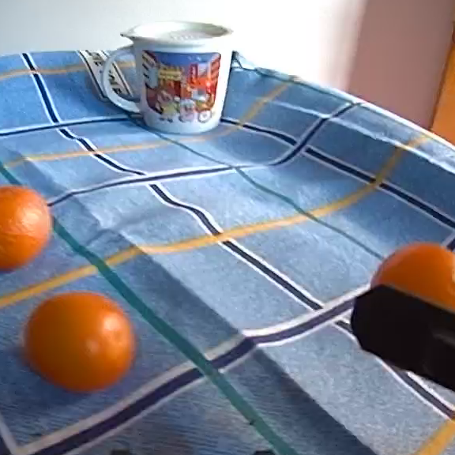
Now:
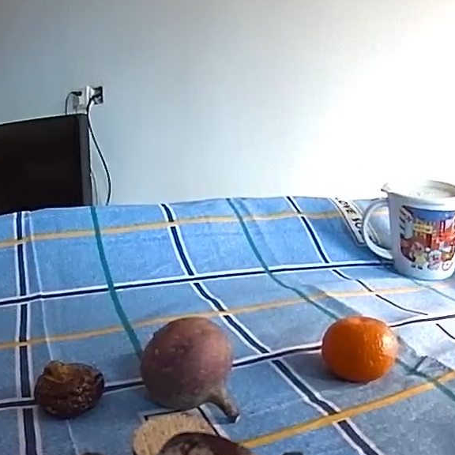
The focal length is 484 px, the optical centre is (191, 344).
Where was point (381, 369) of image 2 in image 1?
[21, 253]
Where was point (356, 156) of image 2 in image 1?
[163, 13]
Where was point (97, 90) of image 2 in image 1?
out of view
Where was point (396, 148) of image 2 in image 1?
[208, 4]
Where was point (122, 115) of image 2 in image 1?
out of view
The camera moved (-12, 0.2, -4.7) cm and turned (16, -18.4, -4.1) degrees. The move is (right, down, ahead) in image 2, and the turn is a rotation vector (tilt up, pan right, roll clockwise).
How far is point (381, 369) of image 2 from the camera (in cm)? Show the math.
In image 1: (21, 253)
Lens distortion: too large to triangulate
Estimated depth ≈ 27.4 cm
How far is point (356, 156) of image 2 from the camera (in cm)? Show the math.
In image 1: (163, 13)
Lens distortion: too large to triangulate
Estimated depth ≈ 117.9 cm
